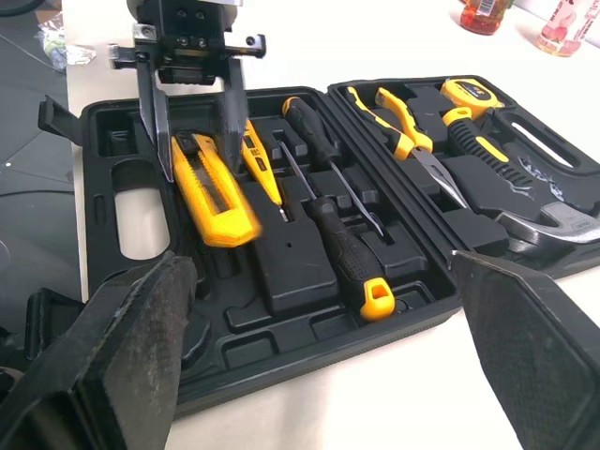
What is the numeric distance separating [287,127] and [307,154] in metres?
0.032

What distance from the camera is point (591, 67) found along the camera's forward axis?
0.534 m

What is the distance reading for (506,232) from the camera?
0.796ft

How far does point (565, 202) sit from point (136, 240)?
0.308 metres

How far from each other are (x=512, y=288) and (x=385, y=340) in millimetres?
127

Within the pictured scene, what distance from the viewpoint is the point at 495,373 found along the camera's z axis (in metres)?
0.079

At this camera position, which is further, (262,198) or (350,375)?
(262,198)

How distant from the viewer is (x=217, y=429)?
0.163m

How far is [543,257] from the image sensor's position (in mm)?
244

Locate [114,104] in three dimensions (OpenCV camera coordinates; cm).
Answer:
(-13.6, -9.1, 26.9)

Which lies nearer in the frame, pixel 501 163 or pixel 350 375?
pixel 350 375

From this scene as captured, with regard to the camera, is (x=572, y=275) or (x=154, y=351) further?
(x=572, y=275)

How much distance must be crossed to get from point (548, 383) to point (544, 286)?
18 millimetres

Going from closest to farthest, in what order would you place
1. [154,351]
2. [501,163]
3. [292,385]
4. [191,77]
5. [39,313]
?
[154,351] < [39,313] < [292,385] < [191,77] < [501,163]

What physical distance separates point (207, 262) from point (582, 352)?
0.180 meters

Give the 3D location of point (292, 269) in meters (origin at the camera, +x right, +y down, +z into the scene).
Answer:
(-0.004, 0.023, 0.202)

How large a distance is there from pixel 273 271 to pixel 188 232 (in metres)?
0.057

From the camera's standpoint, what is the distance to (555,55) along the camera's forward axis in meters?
0.554

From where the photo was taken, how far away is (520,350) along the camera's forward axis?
0.070m

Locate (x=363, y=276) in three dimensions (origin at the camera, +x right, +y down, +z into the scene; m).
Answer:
(0.035, 0.027, 0.199)

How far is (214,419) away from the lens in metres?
0.166

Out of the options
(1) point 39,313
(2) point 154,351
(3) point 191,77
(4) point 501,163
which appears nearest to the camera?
(2) point 154,351

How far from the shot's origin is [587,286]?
24.5 centimetres
